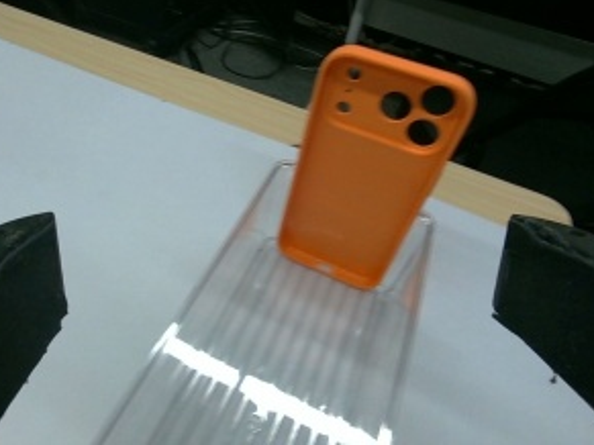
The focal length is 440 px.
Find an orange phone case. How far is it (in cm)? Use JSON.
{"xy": [397, 92], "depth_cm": 23.3}
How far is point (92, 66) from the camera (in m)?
0.508
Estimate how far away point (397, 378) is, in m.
0.258
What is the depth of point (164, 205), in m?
0.344
